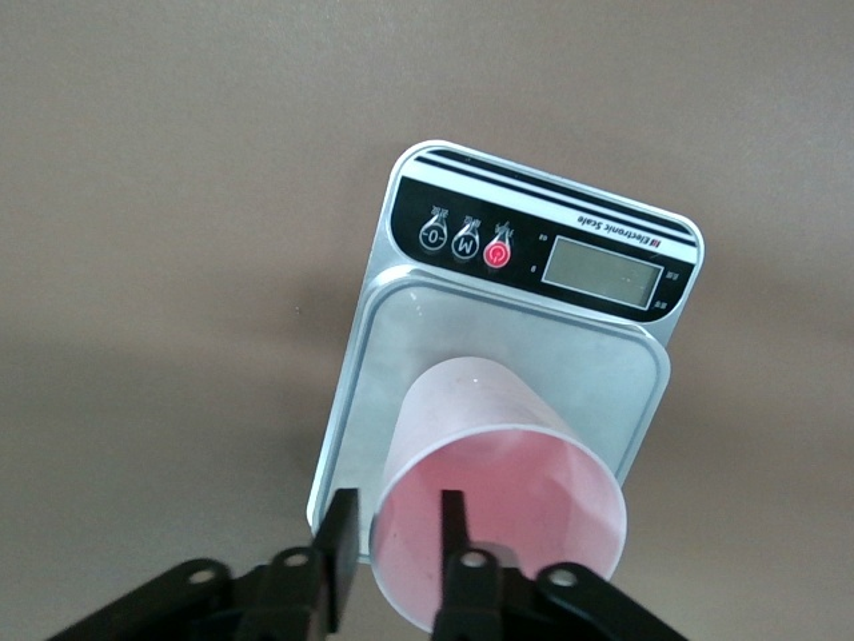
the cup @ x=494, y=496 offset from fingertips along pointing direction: 0.055 meters
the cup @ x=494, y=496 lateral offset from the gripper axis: 0.037 meters right
